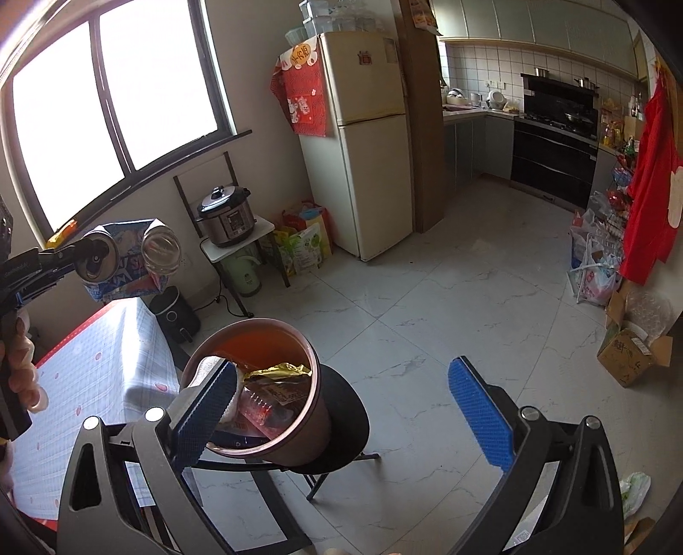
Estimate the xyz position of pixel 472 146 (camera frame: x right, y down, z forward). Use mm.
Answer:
(1339, -1391, 2142)

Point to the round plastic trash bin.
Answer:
[319,409]

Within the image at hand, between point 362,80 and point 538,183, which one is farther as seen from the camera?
point 538,183

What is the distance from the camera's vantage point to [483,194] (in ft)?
7.13

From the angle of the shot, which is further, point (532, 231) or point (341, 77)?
point (532, 231)

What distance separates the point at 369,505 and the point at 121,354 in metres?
0.90

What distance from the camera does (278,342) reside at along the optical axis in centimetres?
47.7

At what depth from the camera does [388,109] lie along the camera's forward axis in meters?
1.19

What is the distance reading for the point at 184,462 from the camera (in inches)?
2.39

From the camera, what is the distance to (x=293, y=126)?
4.504 ft

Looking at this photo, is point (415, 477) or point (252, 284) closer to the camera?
point (415, 477)

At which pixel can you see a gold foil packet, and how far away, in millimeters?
(277, 371), 416 millimeters

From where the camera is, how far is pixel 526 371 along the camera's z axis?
93.0 cm

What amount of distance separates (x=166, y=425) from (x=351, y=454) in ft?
1.83

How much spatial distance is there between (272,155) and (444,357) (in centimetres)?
155.1

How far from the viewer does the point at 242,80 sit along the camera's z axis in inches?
45.11

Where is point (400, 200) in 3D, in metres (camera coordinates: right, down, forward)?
(0.380, -0.531, 1.574)

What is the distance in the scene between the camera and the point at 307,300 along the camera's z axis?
4.992ft

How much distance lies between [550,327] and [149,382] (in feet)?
5.29
